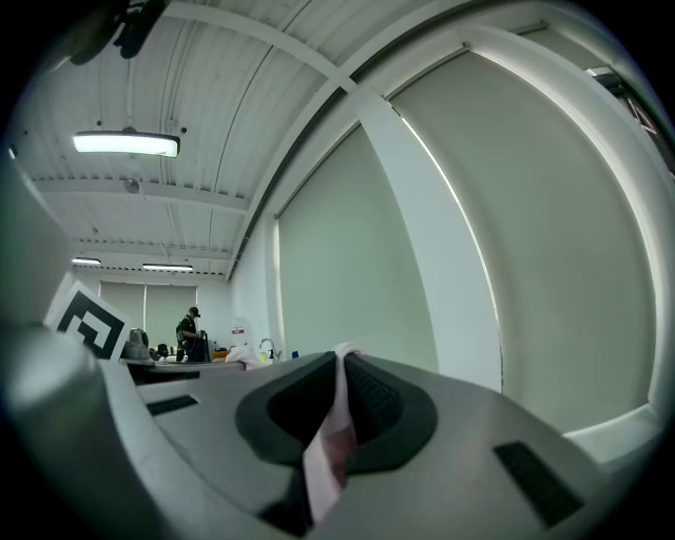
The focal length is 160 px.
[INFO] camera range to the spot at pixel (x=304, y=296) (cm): 142
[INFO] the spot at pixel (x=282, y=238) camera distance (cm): 192
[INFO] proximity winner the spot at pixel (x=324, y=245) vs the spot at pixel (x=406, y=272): spot at pixel (x=406, y=272)
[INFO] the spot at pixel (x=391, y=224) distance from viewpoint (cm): 81
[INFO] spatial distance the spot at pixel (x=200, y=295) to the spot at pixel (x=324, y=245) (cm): 520
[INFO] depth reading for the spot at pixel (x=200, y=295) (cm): 409
